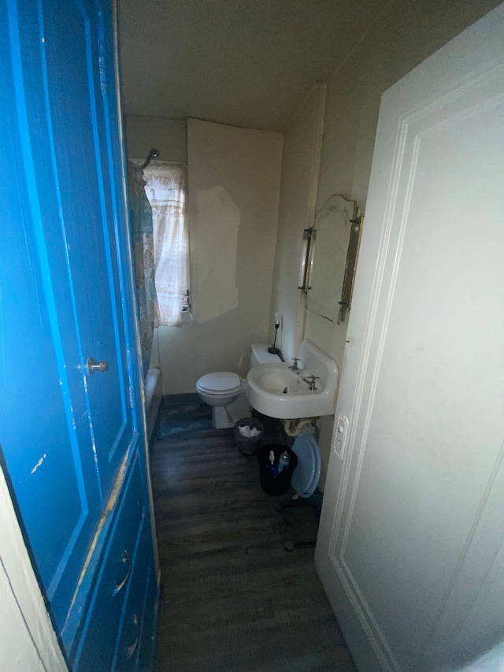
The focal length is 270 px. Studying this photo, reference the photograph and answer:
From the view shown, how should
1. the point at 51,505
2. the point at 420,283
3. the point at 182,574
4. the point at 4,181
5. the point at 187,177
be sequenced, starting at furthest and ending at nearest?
the point at 187,177 → the point at 182,574 → the point at 420,283 → the point at 51,505 → the point at 4,181

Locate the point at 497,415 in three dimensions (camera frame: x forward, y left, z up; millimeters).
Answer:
(572, -528, -171)

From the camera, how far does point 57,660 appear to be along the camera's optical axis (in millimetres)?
370

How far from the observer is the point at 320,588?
1359 millimetres

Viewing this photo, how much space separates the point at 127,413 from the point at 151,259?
127cm

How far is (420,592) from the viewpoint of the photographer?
0.77 meters

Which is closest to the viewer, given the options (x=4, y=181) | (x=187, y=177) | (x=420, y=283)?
(x=4, y=181)

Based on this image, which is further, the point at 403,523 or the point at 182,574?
the point at 182,574

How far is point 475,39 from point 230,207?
2.02m

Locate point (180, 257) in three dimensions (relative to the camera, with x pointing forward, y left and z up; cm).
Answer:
(244, 65, 72)

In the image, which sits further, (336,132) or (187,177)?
(187,177)

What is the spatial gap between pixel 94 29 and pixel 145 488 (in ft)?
4.54

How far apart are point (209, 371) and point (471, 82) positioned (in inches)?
103

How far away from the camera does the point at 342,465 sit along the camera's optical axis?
44.6 inches

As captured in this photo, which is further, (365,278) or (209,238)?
(209,238)

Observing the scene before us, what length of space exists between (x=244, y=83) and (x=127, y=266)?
163 cm

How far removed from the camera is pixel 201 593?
1.31 meters

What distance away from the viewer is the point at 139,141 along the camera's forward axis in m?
2.19

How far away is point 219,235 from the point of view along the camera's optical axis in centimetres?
245

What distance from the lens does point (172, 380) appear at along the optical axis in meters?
2.79

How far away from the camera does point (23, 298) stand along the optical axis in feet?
1.24

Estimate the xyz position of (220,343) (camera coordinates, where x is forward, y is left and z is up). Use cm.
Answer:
(277, 32, -8)

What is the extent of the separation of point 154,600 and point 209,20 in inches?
103
